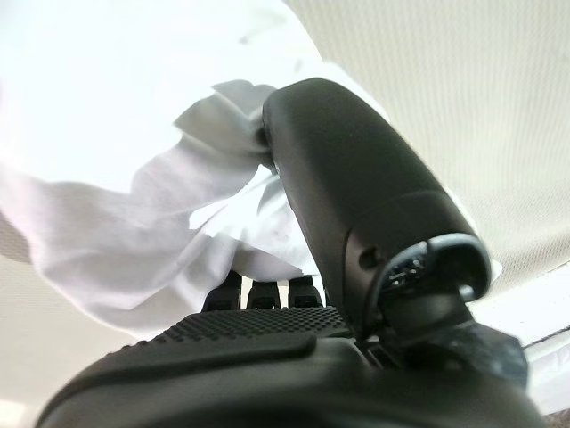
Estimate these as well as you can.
Q1. What's the depth to the white cloth at (108, 205)?
[A] 9 centimetres
[B] 31 centimetres
[C] 13 centimetres
[D] 20 centimetres
A1. C

Q2. So how far is the surface at (133, 143) from the white cloth at (108, 205)?
[A] 6 centimetres
[B] 11 centimetres
[C] 19 centimetres
[D] 3 centimetres
A2. D

Q3. The surface at (133, 143) is how far from the camera?
[A] 12 centimetres
[B] 6 centimetres
A3. A

Q4. Please estimate how far the surface at (116, 156) lies from the surface at (166, 203).
[A] 5 centimetres
[B] 3 centimetres
A4. B

Q5. the depth at the surface at (166, 203)?
[A] 9 centimetres
[B] 13 centimetres
[C] 7 centimetres
[D] 19 centimetres
A5. B

